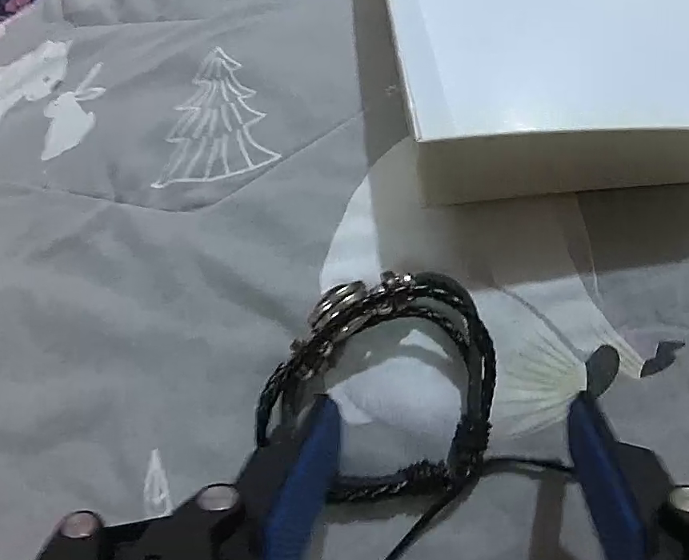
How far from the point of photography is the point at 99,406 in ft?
0.485

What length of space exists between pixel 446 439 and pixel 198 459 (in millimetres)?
73

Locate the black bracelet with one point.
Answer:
(394,388)

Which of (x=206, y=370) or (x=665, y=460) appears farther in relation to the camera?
(x=206, y=370)

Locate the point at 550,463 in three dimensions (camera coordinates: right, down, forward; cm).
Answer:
(5.5, 5.1, 12.0)

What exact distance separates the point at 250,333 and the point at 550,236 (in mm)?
100

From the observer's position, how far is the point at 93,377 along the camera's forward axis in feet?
0.501

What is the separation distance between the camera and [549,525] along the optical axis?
0.370 ft

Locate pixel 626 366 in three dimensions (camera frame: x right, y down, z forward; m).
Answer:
(0.082, 0.026, 0.127)

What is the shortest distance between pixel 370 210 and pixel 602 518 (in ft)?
0.388

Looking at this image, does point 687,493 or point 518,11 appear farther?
point 518,11

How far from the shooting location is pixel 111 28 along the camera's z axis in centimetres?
24.9

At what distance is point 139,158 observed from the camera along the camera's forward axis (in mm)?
192

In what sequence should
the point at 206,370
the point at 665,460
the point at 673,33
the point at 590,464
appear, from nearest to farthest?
the point at 590,464 < the point at 665,460 < the point at 206,370 < the point at 673,33

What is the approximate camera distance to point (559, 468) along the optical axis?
11.9cm

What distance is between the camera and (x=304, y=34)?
210 mm

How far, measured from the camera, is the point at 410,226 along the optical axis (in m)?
0.158

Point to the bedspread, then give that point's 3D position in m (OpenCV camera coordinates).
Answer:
(91,219), at (-0.105, -0.024, 0.183)

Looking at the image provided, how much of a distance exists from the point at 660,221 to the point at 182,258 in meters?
0.167
